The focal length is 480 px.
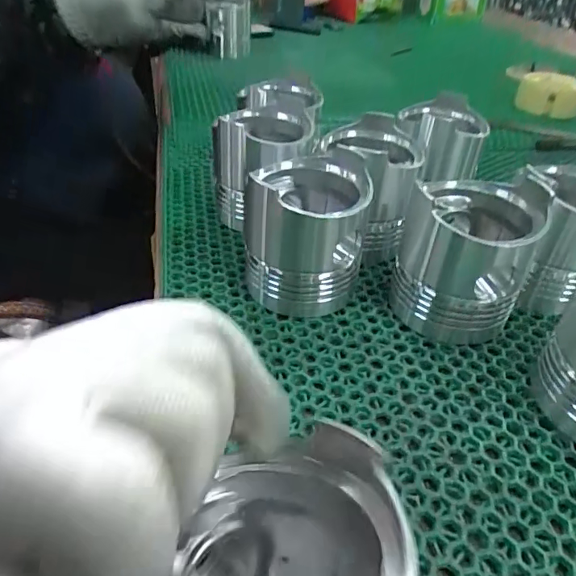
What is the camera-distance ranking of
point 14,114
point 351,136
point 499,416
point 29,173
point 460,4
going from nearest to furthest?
point 499,416
point 351,136
point 14,114
point 29,173
point 460,4

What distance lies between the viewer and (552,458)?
0.257m

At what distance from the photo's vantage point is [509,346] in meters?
0.325

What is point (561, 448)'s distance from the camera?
262mm

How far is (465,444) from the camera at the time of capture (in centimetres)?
26.3

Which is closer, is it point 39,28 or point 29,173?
point 39,28

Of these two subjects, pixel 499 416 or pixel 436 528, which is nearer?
pixel 436 528

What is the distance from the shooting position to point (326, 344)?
1.048ft

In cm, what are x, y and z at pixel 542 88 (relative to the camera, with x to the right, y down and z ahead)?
(40.5, -31.8, 76.1)

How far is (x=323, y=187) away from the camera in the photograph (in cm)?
35.6

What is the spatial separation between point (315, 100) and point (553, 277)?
10.71 inches

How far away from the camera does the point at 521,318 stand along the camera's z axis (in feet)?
1.144

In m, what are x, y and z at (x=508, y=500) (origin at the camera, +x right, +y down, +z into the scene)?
(0.110, 0.106, 0.238)

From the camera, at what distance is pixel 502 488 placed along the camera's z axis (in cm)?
24.4

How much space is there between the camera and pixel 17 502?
92 millimetres

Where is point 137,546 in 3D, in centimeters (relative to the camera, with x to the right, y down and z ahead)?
(-2.9, 5.0, 9.2)

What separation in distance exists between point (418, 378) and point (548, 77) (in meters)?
0.685

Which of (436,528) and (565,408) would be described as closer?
(436,528)

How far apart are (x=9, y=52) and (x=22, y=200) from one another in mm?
262

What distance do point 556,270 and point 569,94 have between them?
19.39 inches

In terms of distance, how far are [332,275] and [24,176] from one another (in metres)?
0.498

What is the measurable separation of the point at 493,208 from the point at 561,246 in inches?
2.18

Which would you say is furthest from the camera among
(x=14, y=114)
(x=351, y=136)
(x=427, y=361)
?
(x=14, y=114)
